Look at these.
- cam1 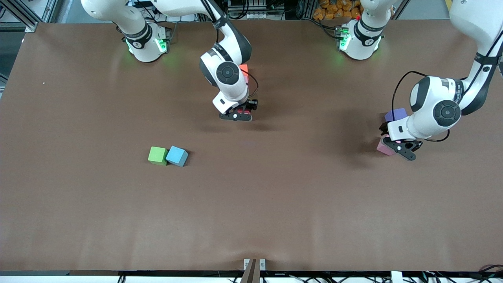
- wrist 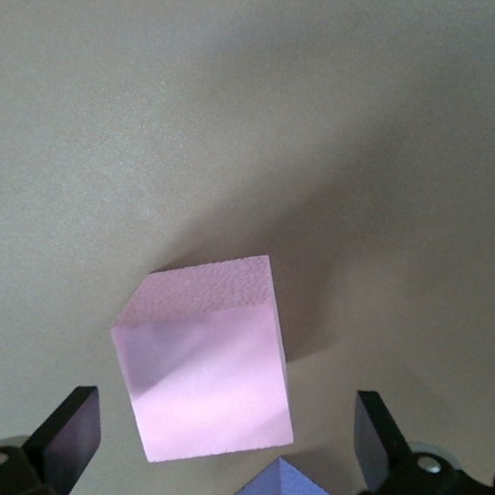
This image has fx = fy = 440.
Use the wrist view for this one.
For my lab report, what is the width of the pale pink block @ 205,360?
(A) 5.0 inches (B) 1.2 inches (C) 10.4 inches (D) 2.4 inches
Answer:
D
